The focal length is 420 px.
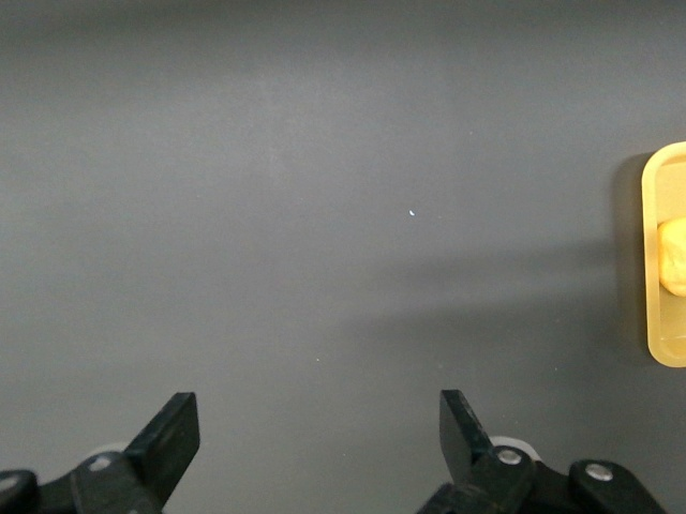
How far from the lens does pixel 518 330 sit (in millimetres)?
523

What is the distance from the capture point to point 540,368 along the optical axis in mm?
532

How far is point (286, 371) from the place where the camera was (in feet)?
1.81

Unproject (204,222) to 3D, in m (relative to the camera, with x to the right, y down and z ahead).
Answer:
(-0.178, -0.049, 0.519)

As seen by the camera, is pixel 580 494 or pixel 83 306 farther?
pixel 83 306

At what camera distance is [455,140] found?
484 mm

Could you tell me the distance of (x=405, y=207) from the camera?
0.50 m

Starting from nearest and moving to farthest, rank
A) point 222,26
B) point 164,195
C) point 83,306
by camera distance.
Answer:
point 222,26 < point 164,195 < point 83,306

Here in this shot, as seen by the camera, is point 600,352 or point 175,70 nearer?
point 175,70

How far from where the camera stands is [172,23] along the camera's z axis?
1.564 feet

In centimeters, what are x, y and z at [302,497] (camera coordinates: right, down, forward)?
(-6.2, 33.6, 58.8)

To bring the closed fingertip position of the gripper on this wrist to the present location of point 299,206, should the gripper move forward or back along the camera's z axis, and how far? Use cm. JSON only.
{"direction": "forward", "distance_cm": 34.5}

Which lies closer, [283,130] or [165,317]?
[283,130]

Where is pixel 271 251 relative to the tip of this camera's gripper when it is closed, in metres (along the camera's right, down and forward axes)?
(-0.083, -0.075, 0.357)

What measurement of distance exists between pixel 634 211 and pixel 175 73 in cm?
56.7

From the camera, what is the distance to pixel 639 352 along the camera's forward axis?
20.48 inches

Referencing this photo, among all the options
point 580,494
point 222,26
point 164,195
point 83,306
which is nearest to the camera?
point 580,494

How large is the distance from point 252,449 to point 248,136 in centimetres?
42.1

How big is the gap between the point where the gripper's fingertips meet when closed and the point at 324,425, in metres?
0.43

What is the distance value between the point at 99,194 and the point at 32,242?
116 millimetres

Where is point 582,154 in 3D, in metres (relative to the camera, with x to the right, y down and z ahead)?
(0.274, -0.124, 0.479)

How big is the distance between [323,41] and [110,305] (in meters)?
0.43

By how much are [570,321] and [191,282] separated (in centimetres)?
48.4

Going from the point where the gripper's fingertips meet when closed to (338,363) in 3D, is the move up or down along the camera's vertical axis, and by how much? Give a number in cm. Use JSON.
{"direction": "down", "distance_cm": 7.2}

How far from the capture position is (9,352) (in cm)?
57.1

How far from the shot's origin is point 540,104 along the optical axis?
47.1cm

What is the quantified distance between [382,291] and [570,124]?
0.962 feet
